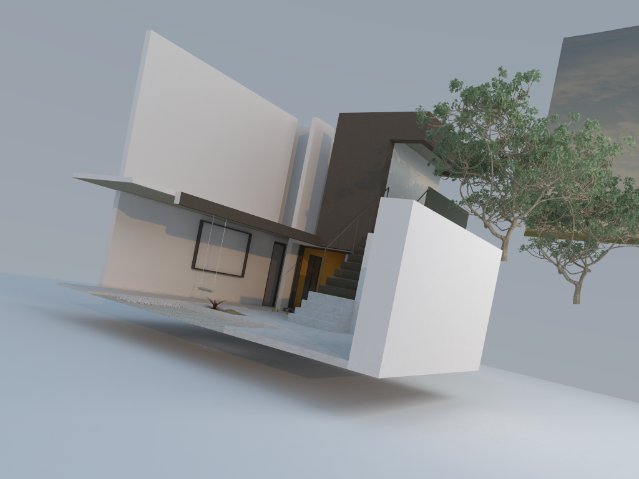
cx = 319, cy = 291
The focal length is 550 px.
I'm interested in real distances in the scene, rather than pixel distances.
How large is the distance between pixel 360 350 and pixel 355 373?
4307 millimetres

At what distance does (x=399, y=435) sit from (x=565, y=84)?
2230cm

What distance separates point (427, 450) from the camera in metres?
6.54

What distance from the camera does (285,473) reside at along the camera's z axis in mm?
4857

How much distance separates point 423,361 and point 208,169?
27.9 ft

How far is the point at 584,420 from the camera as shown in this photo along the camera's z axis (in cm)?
1125

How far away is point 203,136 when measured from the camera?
1390cm

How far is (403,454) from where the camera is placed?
616cm

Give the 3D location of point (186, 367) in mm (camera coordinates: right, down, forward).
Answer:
(-2089, 1200, 8680)

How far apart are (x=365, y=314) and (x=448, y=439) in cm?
199

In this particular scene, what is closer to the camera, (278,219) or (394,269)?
(394,269)

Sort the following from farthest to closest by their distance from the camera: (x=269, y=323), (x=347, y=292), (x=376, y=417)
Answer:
(x=347, y=292)
(x=269, y=323)
(x=376, y=417)

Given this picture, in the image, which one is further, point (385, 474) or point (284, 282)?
point (284, 282)

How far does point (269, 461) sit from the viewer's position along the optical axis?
5079 mm

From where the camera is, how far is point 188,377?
8.03 meters

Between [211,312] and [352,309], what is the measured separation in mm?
3034

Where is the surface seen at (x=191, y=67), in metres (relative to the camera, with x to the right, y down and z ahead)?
(-3.07, -5.39, 13.25)

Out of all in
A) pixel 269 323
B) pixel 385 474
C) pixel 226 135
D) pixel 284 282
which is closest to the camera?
pixel 385 474

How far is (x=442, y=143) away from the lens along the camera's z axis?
41.0 ft

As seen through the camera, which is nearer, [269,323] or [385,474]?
[385,474]

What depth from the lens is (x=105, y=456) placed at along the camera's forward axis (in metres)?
4.44

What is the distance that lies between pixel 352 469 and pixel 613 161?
21636 millimetres

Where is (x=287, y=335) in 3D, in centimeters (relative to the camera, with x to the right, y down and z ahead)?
(-53, 73, 918)
